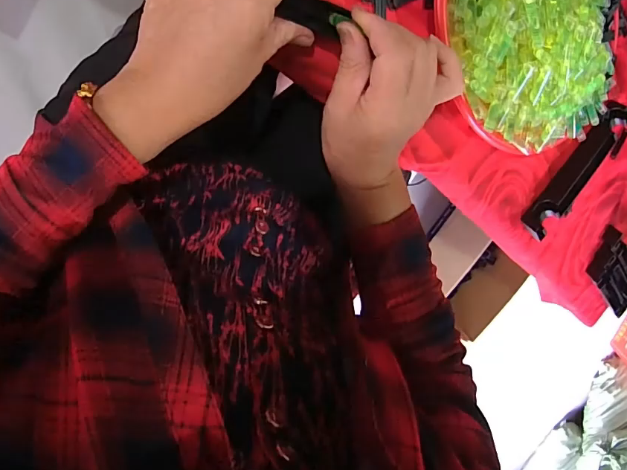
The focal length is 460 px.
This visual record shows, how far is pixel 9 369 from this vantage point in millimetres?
172

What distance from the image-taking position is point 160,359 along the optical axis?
0.192 metres

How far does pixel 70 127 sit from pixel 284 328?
0.176m

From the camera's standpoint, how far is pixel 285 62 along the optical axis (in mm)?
350

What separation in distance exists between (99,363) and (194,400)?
4.4 cm

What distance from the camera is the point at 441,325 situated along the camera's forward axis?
1.242 feet

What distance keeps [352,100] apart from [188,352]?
19.3cm

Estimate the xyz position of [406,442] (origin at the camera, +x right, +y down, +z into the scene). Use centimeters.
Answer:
(5.5, 11.1, 22.7)

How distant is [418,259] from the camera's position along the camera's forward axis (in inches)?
14.47

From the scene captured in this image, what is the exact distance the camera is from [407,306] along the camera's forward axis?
369 millimetres

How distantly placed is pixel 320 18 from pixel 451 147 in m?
0.178

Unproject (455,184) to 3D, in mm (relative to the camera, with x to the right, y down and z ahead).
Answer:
(146, -46, 448)

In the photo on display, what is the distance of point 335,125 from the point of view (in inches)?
12.33

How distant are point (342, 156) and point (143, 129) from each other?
0.464 ft

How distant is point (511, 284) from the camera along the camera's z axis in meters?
1.161

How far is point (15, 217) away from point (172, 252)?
10.4cm

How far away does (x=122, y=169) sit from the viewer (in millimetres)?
241

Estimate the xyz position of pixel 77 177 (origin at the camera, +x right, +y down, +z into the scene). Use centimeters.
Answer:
(-13.3, -3.2, 23.4)
